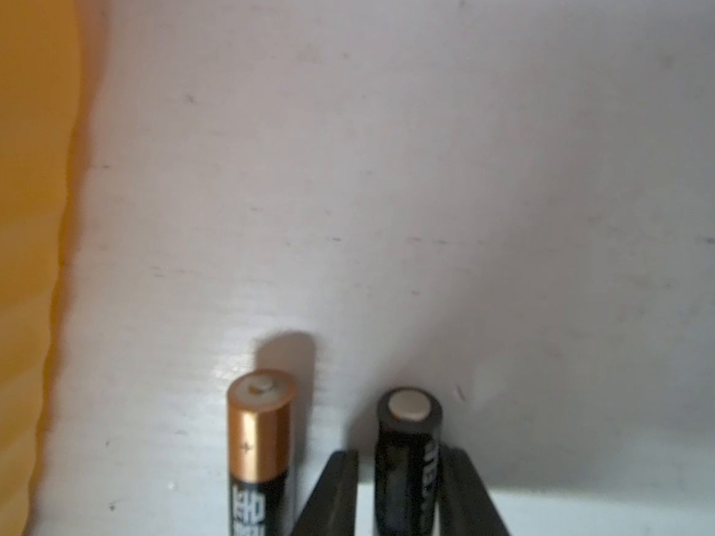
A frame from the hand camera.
Q: fingertip offset to the black-and-copper battery @ (x=259, y=397) in gripper frame? Report lengths in meters. Roughly is fine. Answer in a sentence. -> My fingers reach the black-and-copper battery @ (x=259, y=397) once I move 0.03 meters left, 0.02 meters up and 0.00 meters back.
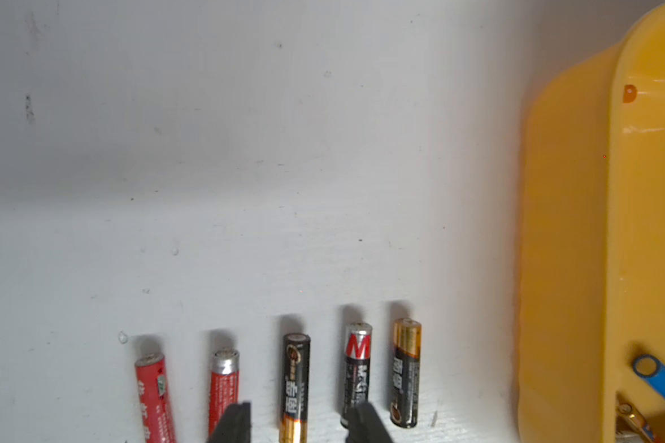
Q: fingertip offset to the red battery @ (x=158, y=429) in gripper frame? Report lengths in meters. Roughly is fine. Answer in a sentence. -> My fingers reach the red battery @ (x=158, y=429) once I move 0.07 meters left, 0.08 meters down and 0.05 meters forward.
